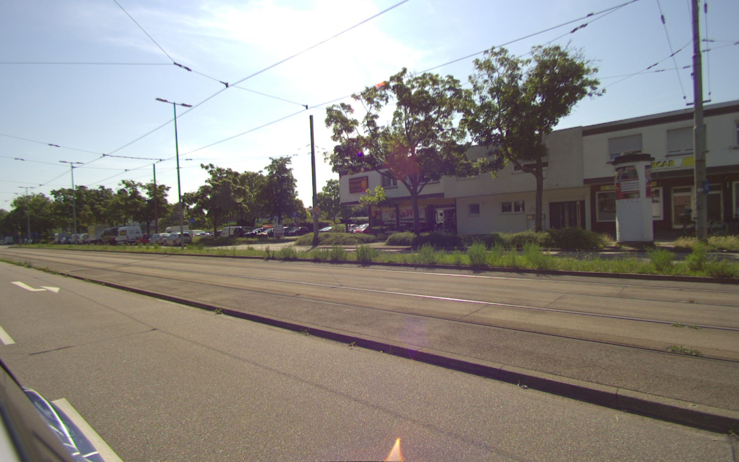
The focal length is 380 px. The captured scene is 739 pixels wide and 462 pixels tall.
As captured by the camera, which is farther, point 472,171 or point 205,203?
point 205,203

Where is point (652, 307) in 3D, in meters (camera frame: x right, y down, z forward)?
(4.54, 1.19, 6.03)

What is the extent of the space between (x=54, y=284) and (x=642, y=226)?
2348 centimetres

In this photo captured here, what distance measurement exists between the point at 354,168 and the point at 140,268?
1472 cm

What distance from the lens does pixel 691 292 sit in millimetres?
7080

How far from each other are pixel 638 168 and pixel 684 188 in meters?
9.91

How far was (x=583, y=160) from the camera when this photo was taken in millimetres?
24635

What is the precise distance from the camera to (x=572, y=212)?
27.2 m

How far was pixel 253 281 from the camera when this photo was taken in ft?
37.3

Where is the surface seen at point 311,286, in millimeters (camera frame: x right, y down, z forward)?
(-1336, 1417, 9874)

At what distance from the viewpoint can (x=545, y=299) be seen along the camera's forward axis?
700 centimetres

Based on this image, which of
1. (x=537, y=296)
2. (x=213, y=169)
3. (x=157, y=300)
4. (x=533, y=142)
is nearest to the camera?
(x=537, y=296)

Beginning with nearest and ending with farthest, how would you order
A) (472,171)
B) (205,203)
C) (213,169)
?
1. (472,171)
2. (205,203)
3. (213,169)

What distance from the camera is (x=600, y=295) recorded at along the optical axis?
284 inches

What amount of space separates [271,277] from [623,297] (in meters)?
9.21

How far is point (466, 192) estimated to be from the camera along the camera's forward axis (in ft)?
98.2

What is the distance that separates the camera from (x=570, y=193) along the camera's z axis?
88.3 ft

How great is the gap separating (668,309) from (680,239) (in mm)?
17306

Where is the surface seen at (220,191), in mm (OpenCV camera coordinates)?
(-15151, -3920, 40675)

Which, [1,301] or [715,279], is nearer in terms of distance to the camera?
[715,279]

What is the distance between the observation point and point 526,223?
94.9 ft

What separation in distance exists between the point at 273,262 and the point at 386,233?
16.2 metres

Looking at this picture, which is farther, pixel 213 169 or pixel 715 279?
pixel 213 169
